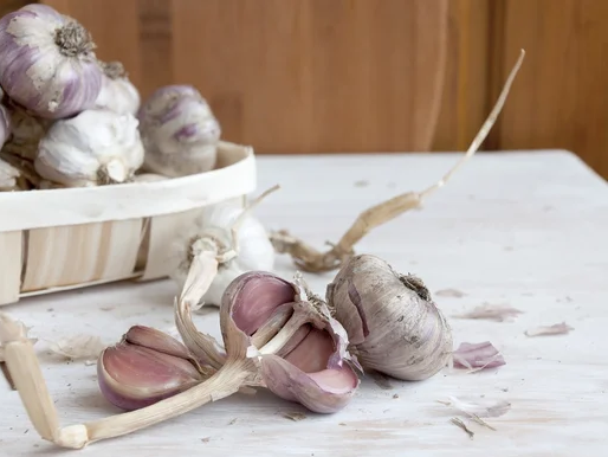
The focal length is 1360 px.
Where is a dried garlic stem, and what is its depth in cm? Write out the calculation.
Pixel: (108, 425)
Edge pixels: (15, 385), (252, 380)
Size in pixels = sqrt((252 - 15)**2 + (385 - 380)**2) = 237 px
True size ~ 9.2 cm
Distance from the camera = focal length * true size / size in pixels = 1360 * 9.2 / 237 = 52.8 cm
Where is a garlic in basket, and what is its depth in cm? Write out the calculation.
Pixel: (90, 149)
Edge pixels: (36, 160), (140, 141)
Size in pixels = sqrt((140 - 36)**2 + (160 - 141)**2) = 106 px
True size ~ 5.4 cm
Distance from the camera = focal length * true size / size in pixels = 1360 * 5.4 / 106 = 69.3 cm
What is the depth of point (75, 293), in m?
0.73
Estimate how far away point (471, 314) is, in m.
0.69
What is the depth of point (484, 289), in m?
0.73
